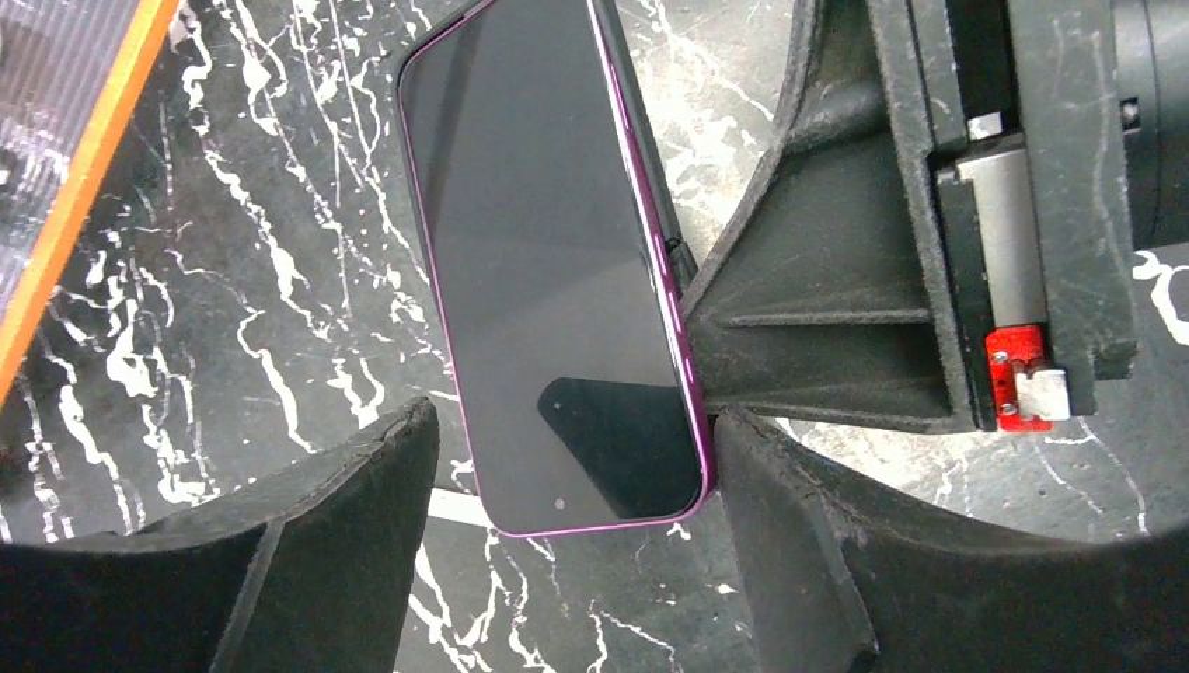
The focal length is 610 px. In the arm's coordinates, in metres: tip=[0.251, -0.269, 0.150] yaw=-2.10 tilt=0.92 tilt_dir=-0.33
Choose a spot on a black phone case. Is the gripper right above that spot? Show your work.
Black phone case: pixel (683, 265)
Going straight down, the gripper lands at: (580, 412)
Gap right in the image ≈ 0.026 m
Gap up in the image ≈ 0.036 m
Image right, in the arm's axes = (cos(yaw), sin(yaw)) = (cos(-2.10), sin(-2.10)) = (-0.505, -0.863)
Image up, in the arm's axes = (-sin(yaw), cos(yaw)) = (0.863, -0.505)
Move = gap right × image right + gap up × image up = 0.026 × (-0.505, -0.863) + 0.036 × (0.863, -0.505) = (0.018, -0.041) m
Goal = tip + move = (0.251, -0.269) + (0.018, -0.041) = (0.269, -0.310) m
Length of the move = √(0.018² + (-0.041)²) = 0.045 m
Lined up (within 0.02 m)? 0.045 ≥ 0.02, so no
